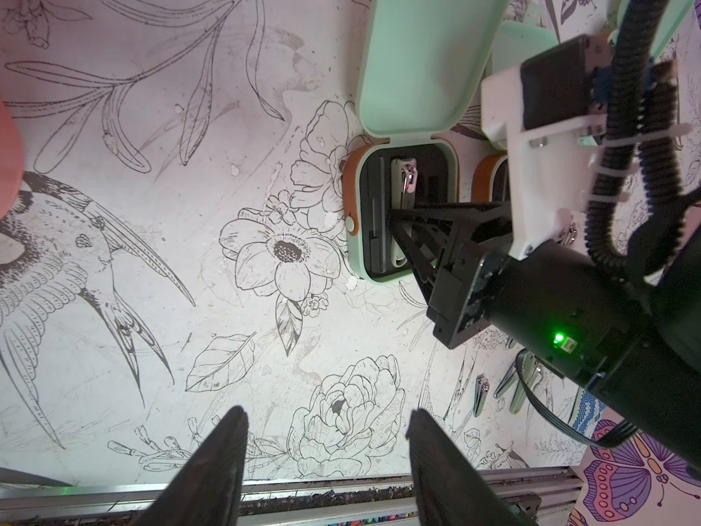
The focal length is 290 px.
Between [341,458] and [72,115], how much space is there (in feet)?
1.09

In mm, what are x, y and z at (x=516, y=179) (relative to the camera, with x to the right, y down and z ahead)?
(83, -40, 155)

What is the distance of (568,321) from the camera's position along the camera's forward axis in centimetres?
15.0

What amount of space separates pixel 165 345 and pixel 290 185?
13.6 cm

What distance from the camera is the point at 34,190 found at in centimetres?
14.4

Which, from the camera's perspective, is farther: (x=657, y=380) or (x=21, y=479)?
(x=21, y=479)

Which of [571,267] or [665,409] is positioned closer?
[665,409]

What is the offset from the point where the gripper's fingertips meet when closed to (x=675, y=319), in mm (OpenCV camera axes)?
(123, -30, 19)

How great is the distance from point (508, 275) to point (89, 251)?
0.24 m

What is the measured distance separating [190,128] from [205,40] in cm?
4.9

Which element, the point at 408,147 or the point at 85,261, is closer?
the point at 85,261

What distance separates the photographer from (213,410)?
222 mm

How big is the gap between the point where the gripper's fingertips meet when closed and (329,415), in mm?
205

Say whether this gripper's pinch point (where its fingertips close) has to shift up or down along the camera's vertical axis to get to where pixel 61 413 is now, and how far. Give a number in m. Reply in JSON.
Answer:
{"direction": "down", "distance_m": 0.038}

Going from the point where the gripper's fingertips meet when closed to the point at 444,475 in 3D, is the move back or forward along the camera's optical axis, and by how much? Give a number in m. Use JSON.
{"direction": "back", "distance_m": 0.025}

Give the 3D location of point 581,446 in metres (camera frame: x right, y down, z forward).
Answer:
(0.469, 0.350, 0.642)

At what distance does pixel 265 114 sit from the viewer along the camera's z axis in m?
0.20

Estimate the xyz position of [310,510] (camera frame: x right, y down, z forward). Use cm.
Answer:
(-4.2, 24.0, 30.6)

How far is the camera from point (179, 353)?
0.20 metres

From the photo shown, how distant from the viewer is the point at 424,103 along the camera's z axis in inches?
8.93

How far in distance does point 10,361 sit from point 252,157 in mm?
178

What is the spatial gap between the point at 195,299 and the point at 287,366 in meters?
0.09

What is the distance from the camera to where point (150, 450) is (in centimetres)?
20.4

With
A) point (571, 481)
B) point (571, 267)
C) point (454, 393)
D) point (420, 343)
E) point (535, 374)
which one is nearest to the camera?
point (571, 267)

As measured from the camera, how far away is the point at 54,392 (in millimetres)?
167

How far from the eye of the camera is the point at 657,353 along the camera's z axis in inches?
5.17

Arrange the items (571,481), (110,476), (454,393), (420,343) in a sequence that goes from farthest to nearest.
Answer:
1. (571,481)
2. (454,393)
3. (420,343)
4. (110,476)
